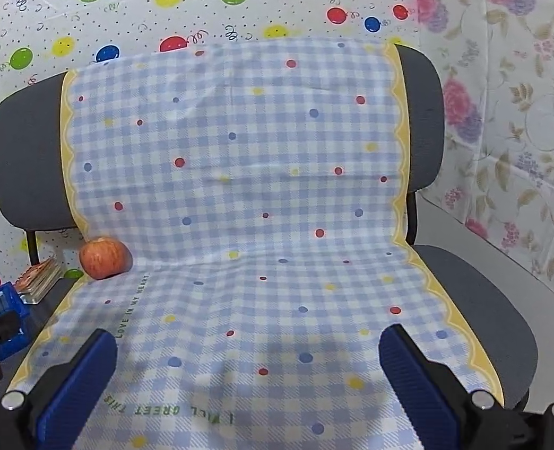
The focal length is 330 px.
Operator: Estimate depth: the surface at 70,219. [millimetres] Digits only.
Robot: 487
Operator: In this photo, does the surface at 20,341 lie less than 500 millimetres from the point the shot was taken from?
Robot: yes
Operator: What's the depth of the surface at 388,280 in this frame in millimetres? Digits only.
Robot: 456
